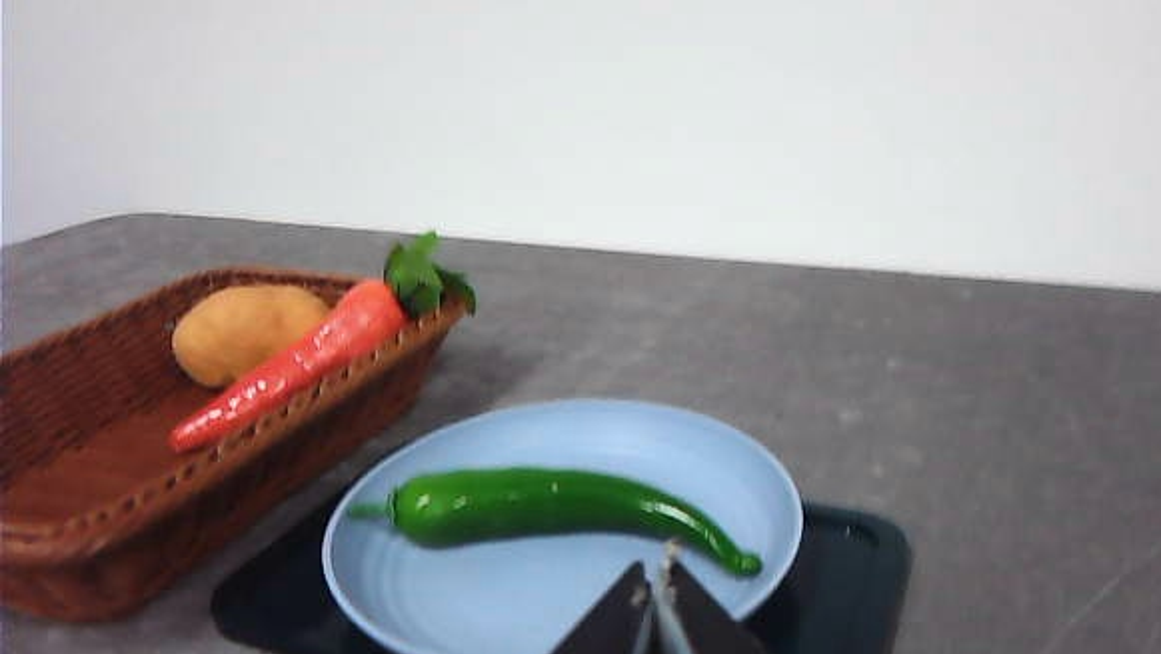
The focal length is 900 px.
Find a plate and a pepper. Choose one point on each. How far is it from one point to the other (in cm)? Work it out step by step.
Plate: at (472, 613), depth ≈ 36.7 cm
Pepper: at (450, 509), depth ≈ 39.5 cm
Difference in the image plane ≈ 4.2 cm
Depth difference = 39.5 - 36.7 = 2.8 cm
Total distance = sqrt(difference in the image plane^2 + depth difference^2) = sqrt(4.2^2 + 2.8^2) = 5.0 cm
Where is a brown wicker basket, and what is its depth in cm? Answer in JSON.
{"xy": [112, 513], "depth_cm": 33.1}
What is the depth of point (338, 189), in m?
0.903
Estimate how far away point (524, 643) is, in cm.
35.0
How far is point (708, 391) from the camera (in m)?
0.555
